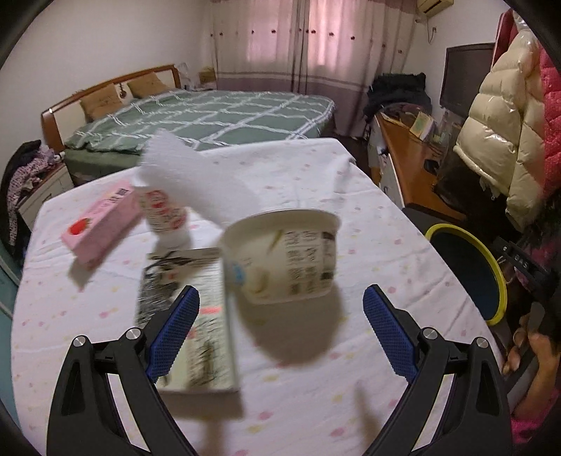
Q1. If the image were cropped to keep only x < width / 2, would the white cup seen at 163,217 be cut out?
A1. no

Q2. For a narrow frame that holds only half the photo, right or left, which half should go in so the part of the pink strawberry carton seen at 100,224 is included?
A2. left

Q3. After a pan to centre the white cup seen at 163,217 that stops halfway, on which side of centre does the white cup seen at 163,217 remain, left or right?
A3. left

